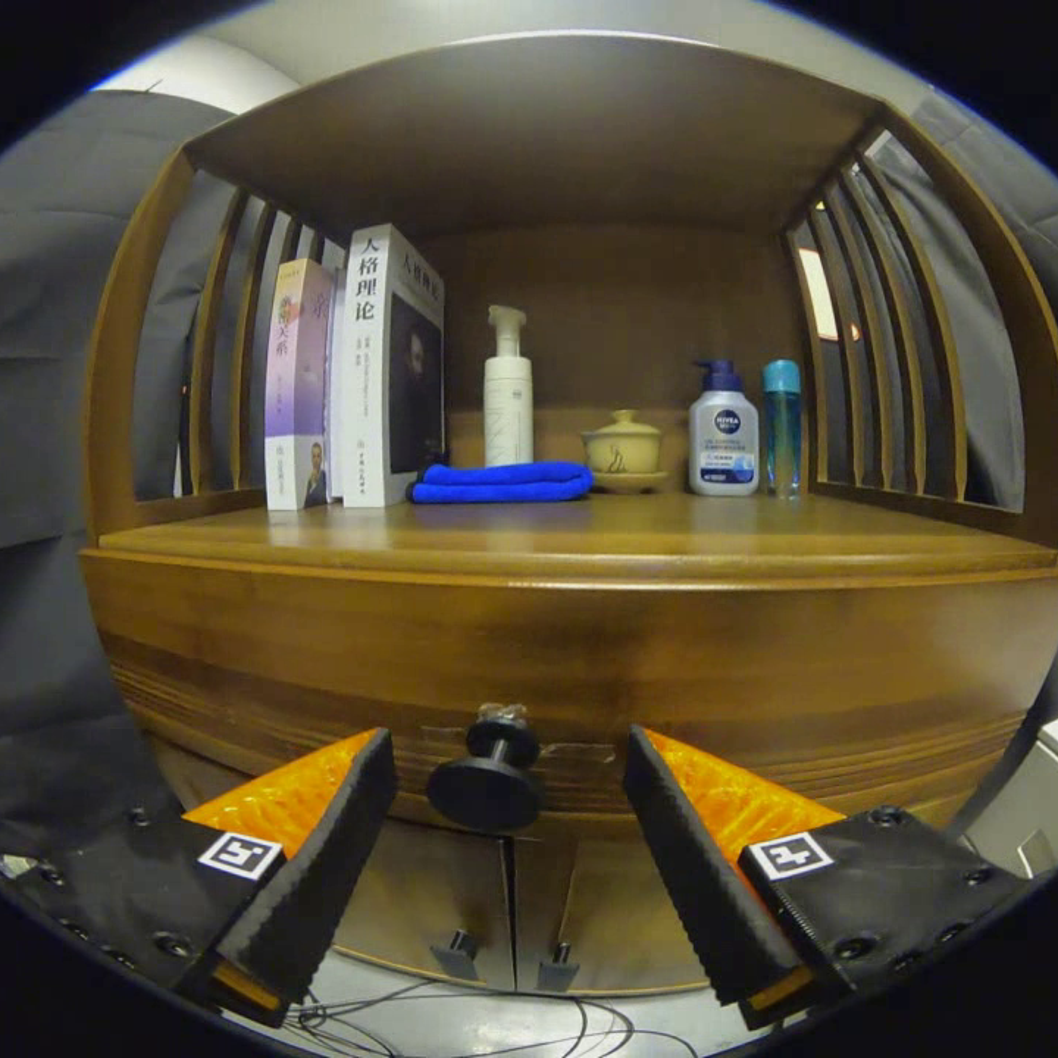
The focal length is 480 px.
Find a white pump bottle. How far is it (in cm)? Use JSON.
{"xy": [506, 369], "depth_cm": 39.1}
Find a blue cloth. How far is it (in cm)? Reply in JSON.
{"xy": [532, 482], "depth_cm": 35.8}
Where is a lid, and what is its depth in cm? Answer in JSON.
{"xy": [722, 379], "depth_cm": 37.1}
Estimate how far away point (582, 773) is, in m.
0.176
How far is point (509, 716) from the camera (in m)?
0.172
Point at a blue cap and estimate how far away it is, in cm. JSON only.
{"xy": [781, 372], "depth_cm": 35.4}
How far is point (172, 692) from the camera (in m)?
0.215
